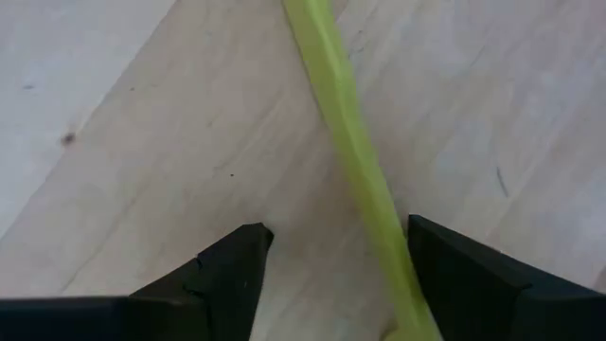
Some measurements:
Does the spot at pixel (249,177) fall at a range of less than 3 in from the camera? nope
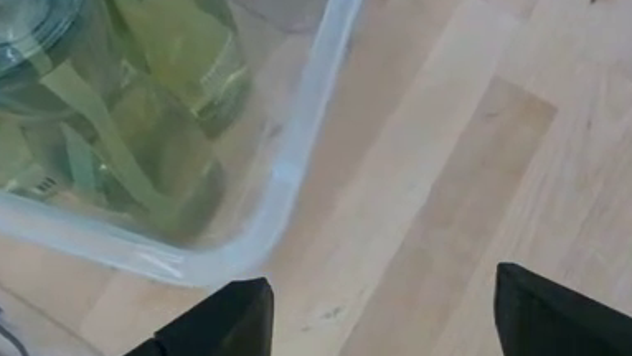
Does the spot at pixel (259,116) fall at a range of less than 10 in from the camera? nope
